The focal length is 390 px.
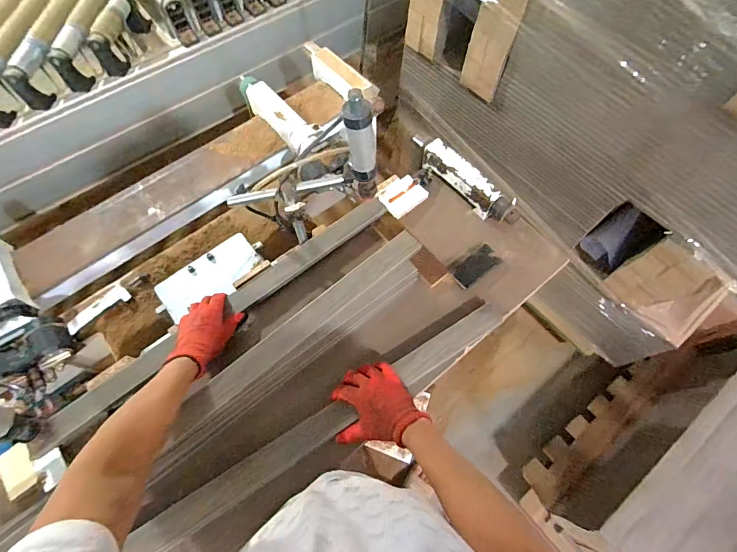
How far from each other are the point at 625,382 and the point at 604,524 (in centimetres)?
55.3

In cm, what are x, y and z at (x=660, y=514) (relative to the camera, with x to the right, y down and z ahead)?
(73.9, 60.4, 98.5)

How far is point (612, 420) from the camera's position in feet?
4.51

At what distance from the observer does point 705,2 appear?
27.02 inches

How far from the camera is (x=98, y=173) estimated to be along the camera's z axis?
4.270 ft

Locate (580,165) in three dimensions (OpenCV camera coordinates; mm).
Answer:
(637, -333, 1171)

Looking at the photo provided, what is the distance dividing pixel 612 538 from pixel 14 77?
6.507 ft

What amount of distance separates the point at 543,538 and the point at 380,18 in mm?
2025

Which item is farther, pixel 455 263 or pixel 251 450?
pixel 455 263

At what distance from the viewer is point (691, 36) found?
2.429ft

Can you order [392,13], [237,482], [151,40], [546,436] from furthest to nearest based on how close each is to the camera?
[392,13], [546,436], [151,40], [237,482]

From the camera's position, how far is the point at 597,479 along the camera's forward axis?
1173 mm

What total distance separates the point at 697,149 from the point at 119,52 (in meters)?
1.52

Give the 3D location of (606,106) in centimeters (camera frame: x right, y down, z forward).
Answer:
(63.5, -45.2, 103.8)

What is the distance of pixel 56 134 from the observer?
1140 mm

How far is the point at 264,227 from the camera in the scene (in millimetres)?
1159

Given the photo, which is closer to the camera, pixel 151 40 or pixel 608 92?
pixel 608 92

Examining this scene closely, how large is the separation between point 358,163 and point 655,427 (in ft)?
4.31

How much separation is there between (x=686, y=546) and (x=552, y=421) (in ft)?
1.68

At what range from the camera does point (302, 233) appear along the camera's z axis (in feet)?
2.65

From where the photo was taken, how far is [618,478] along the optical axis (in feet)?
3.73

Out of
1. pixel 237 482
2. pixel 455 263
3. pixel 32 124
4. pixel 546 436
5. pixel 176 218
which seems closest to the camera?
pixel 237 482

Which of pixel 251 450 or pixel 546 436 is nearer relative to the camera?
pixel 251 450
